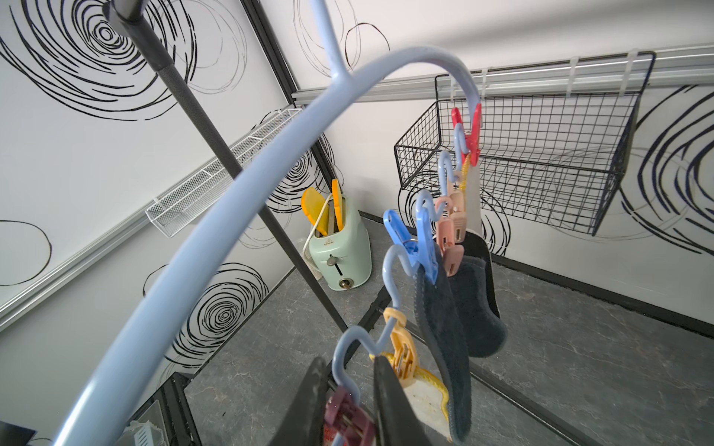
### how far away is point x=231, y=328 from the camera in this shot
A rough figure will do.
812 mm

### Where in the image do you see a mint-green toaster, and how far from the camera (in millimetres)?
x=344, y=250, 611 mm

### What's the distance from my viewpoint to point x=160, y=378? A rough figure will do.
698 mm

